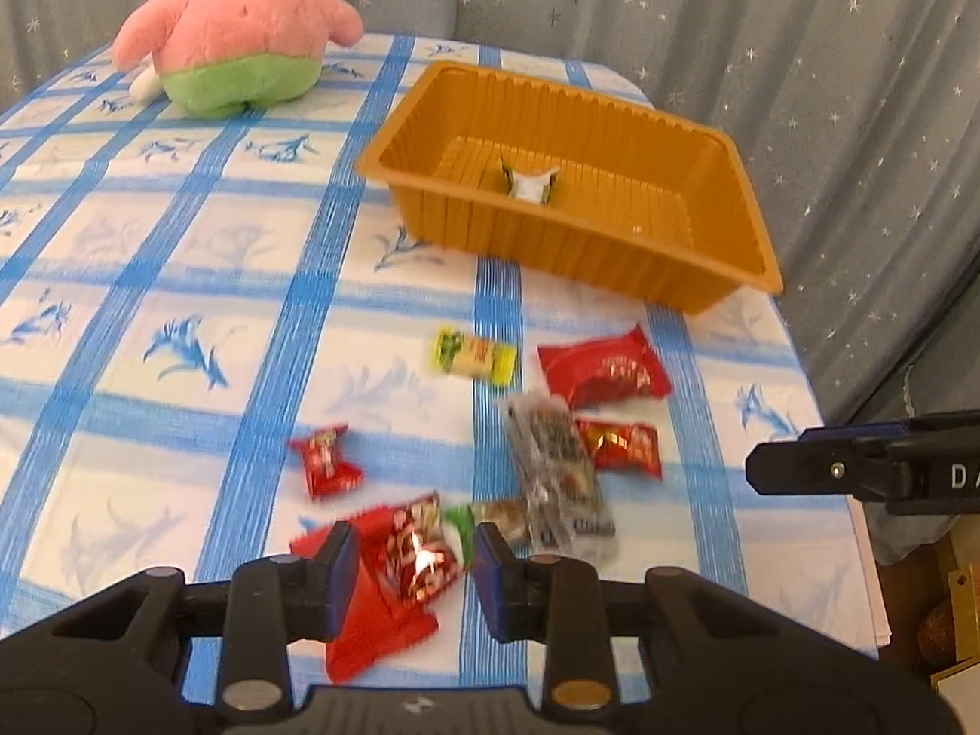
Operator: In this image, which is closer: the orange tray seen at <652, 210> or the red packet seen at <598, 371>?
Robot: red packet
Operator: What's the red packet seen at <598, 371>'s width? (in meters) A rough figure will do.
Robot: 0.03
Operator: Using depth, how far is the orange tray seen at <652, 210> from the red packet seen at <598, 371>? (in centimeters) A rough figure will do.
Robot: 23
